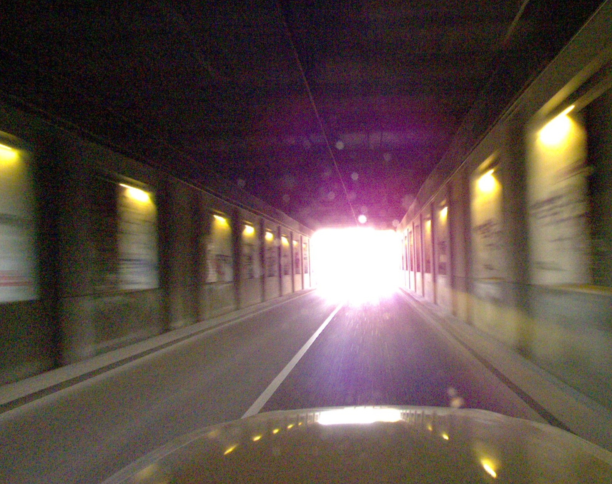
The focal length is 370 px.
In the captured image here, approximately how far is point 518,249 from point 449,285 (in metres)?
5.18

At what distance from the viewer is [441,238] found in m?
12.4

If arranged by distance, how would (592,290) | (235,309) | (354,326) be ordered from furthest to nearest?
1. (235,309)
2. (354,326)
3. (592,290)

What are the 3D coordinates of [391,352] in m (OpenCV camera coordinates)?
(1.54, 1.94, 6.38)

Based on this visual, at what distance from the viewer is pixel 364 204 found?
18787 mm

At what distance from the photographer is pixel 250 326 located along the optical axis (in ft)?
34.4

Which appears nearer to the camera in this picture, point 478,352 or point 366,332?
point 478,352

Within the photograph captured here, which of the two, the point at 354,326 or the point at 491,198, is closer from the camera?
the point at 491,198

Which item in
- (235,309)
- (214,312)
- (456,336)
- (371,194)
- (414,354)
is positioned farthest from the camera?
(371,194)

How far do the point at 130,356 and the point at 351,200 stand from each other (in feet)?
39.0

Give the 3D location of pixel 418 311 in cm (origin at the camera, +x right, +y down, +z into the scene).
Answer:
(380, 230, 1191)

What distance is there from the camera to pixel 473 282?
777 centimetres

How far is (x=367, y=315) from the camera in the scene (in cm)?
1144

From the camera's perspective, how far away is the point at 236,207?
14795 millimetres

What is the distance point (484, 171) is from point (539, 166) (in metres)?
2.93

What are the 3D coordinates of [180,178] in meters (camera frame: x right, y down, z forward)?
(-3.29, -1.68, 11.01)

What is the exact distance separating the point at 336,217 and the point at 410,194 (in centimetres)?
691

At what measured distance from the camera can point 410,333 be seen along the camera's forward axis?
797 cm

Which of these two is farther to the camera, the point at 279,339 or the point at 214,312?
the point at 214,312

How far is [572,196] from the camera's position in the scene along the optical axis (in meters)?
4.69

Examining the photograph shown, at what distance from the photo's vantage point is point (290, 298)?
1972 centimetres

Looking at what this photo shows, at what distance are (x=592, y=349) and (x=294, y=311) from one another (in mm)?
10720

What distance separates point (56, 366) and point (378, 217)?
63.9ft
